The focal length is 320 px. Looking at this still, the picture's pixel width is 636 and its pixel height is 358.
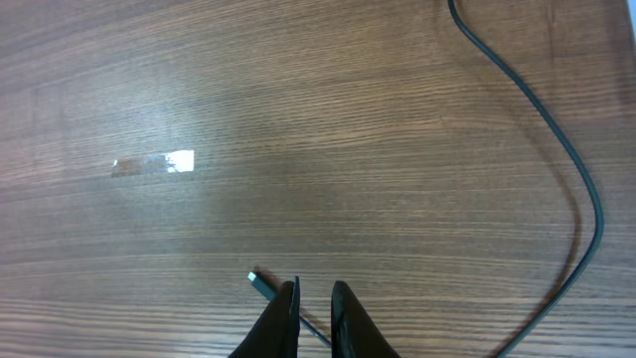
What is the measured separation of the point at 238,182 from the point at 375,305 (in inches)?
5.83

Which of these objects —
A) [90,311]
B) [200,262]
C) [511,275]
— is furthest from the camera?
[90,311]

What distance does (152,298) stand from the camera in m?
0.291

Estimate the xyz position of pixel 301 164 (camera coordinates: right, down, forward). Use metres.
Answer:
(-0.011, -0.011, 0.264)

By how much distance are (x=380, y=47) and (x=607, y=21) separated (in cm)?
15.2

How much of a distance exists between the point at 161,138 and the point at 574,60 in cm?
33.4

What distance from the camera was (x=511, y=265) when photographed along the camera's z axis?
0.732ft

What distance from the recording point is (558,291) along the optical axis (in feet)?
0.702

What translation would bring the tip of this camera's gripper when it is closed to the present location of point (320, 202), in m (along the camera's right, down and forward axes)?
(0.005, -0.016, 0.163)

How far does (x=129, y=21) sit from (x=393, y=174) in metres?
0.294

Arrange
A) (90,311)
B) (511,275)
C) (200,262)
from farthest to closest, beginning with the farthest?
(90,311) > (200,262) > (511,275)

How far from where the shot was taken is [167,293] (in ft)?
0.944

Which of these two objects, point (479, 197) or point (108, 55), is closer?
point (479, 197)

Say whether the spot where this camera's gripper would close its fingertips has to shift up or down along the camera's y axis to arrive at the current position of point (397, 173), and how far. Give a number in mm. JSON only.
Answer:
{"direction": "up", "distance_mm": 38}

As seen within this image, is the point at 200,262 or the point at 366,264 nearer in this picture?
the point at 366,264

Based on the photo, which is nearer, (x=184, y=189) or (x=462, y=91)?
(x=462, y=91)

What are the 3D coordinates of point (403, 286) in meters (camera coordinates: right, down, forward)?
(0.066, 0.081, 0.239)

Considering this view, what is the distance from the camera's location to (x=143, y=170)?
0.988ft

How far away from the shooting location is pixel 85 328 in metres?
0.308

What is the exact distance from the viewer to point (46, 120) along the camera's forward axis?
334 millimetres

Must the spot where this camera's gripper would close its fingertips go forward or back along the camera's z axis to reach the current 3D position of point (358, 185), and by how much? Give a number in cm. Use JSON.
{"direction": "forward", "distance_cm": 15.7}

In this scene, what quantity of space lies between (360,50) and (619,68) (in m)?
0.175

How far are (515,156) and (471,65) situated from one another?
0.242ft

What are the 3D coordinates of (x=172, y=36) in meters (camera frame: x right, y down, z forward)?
(-0.134, -0.134, 0.302)

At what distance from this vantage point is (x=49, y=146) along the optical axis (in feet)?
1.086

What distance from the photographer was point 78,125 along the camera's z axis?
12.73 inches

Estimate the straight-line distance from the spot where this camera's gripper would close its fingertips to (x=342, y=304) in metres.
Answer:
0.021
